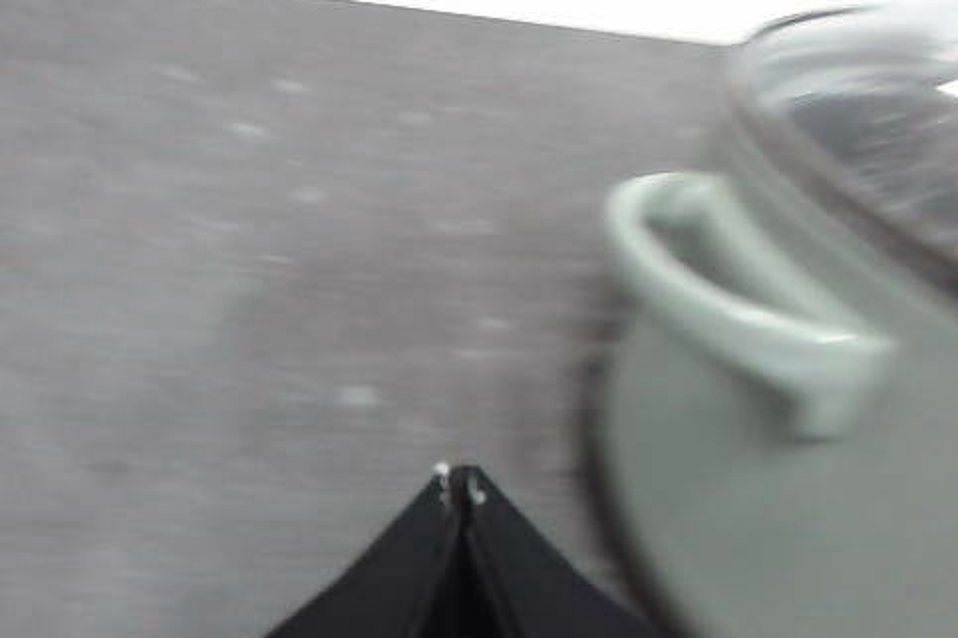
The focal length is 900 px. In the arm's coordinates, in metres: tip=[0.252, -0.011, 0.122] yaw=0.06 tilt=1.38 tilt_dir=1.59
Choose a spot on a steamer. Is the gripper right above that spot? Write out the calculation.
Steamer: pixel (843, 515)
Where the gripper would land: below the picture
Gap right in the picture ≈ 0.087 m
Gap up in the picture ≈ 0.040 m
Picture right, in the arm's axes = (cos(yaw), sin(yaw)) = (cos(0.06), sin(0.06)) = (0.998, 0.060)
Picture up, in the arm's axes = (-sin(yaw), cos(yaw)) = (-0.060, 0.998)
Move = gap right × picture right + gap up × picture up = 0.087 × (0.998, 0.060) + 0.040 × (-0.060, 0.998) = (0.084, 0.045) m
New position = tip + move = (0.252, -0.011) + (0.084, 0.045) = (0.336, 0.034) m
Distance to move = √(0.084² + 0.045²) = 0.095 m
Lined up (within 0.02 m)? 0.095 ≥ 0.02, so no
